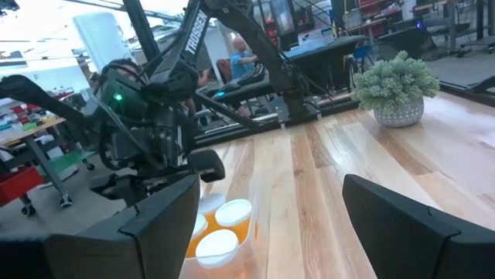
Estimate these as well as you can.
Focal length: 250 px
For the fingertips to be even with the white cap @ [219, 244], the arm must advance 4.3 in.
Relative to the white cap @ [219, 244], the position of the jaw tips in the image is higher.
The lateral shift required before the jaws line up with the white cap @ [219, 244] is 1.6 in to the left.
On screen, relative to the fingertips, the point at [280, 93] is higher.
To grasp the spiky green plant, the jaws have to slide right.
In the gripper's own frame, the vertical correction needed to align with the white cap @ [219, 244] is 5.3 in down.
